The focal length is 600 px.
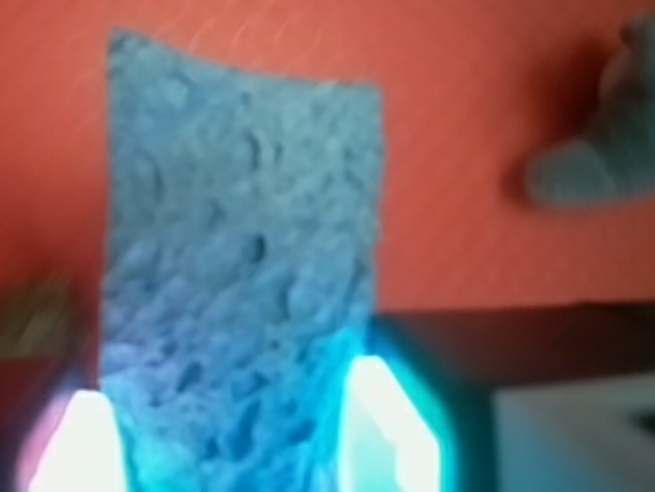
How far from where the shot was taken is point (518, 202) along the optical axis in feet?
0.627

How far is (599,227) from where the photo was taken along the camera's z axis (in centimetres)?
20.0

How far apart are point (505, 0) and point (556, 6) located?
0.055 ft

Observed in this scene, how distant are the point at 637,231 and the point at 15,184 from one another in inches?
7.54

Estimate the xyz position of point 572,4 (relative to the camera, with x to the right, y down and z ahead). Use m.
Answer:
(0.075, -0.073, 0.185)

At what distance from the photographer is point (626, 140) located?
0.155 m

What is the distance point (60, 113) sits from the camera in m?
0.152

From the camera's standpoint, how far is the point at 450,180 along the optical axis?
18.4 centimetres

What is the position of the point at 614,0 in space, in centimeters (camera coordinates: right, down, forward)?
(9.0, -7.5, 18.8)

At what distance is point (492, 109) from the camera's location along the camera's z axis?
184mm

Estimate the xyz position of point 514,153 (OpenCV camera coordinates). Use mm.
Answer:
(57, -28, 188)

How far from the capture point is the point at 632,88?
0.147m

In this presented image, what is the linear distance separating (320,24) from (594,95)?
0.089 meters

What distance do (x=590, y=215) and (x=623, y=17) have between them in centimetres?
6.2

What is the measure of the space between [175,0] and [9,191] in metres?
0.070

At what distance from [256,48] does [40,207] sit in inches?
2.95

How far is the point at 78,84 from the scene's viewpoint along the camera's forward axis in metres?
0.152

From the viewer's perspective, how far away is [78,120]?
0.154 meters
